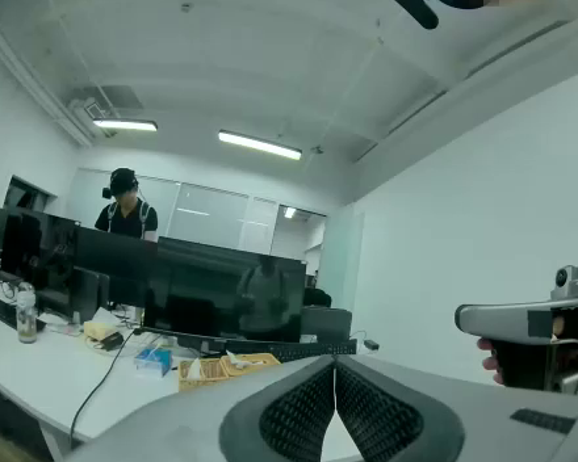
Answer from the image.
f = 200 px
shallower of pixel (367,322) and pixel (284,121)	pixel (367,322)
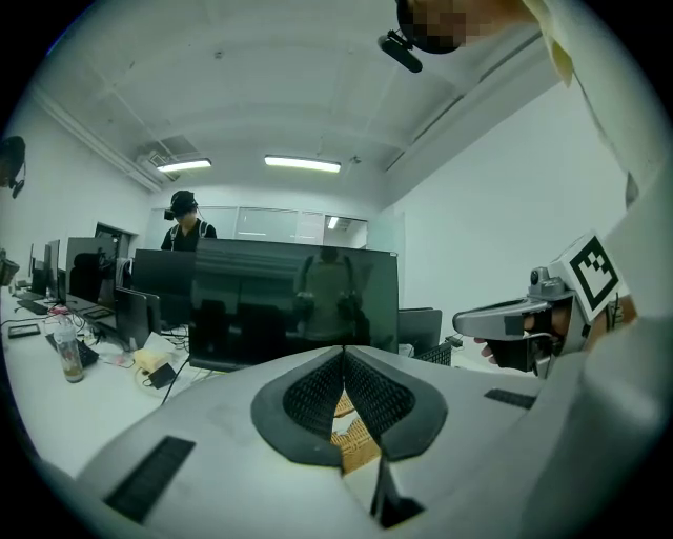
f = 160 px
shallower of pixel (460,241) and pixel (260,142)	pixel (460,241)
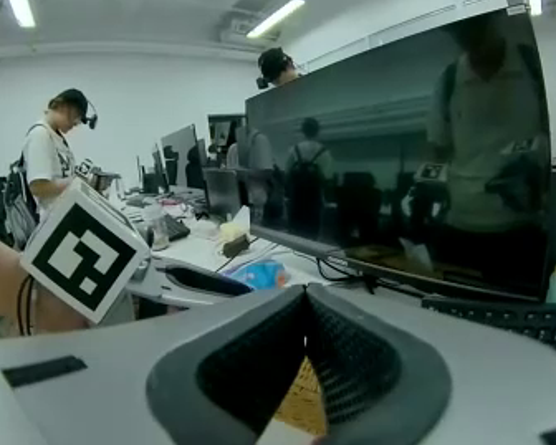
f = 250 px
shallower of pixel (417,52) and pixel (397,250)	pixel (417,52)
